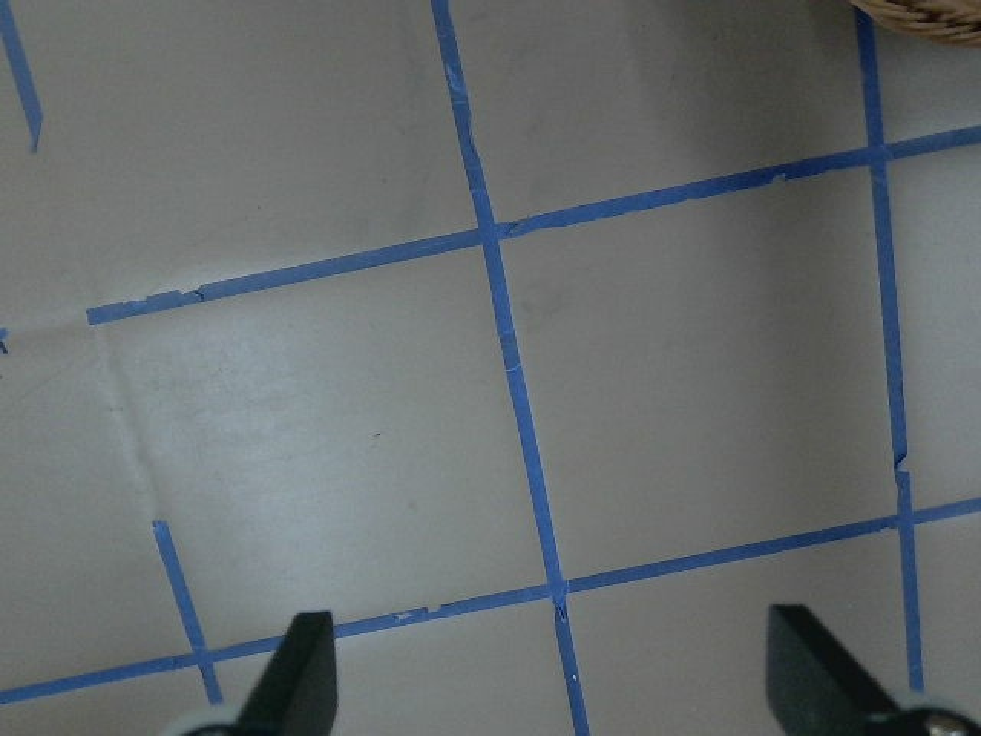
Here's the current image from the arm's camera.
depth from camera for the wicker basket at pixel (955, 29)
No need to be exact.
About 336 millimeters.
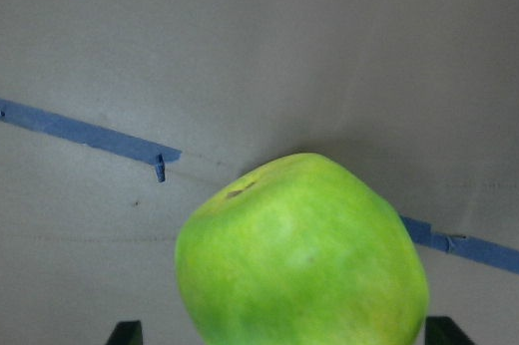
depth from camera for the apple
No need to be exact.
About 128 millimeters.
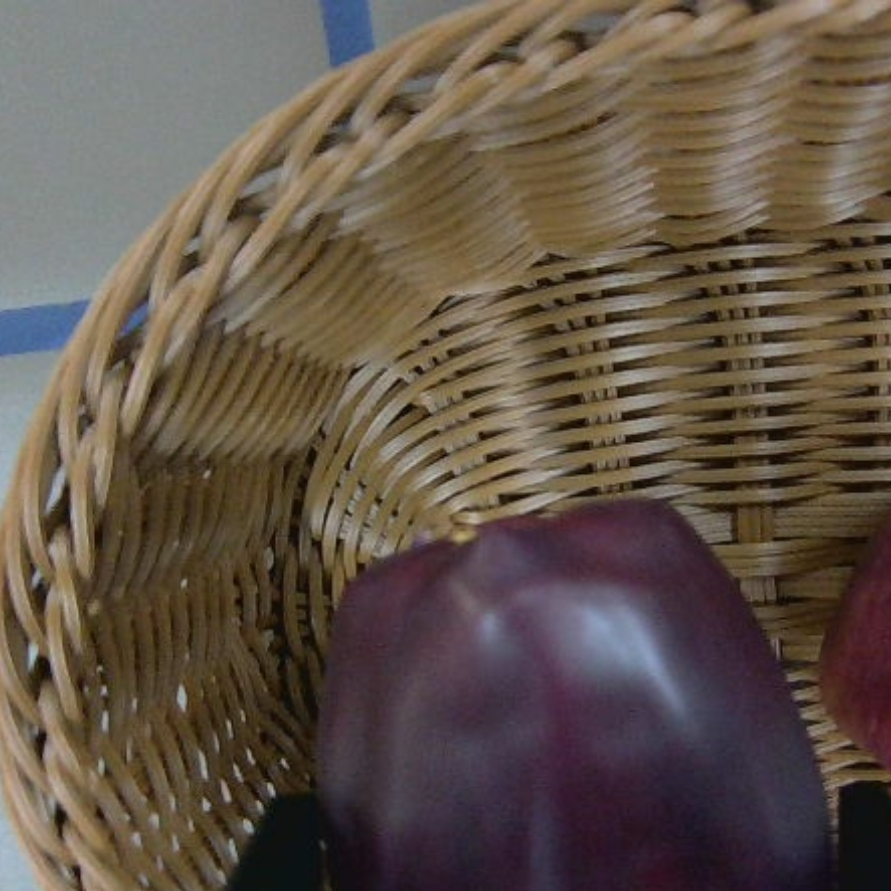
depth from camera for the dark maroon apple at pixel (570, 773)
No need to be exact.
About 131 millimeters.
